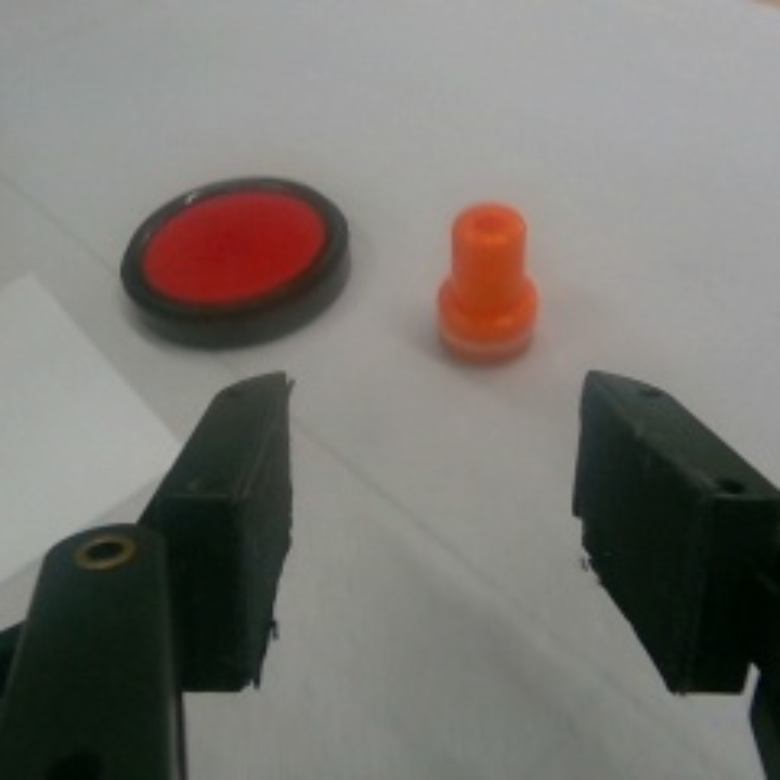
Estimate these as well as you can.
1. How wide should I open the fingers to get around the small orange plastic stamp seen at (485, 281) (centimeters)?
2.1 cm.
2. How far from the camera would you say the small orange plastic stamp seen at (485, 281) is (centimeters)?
17.1 cm.
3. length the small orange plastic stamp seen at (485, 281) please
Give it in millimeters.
40 mm.
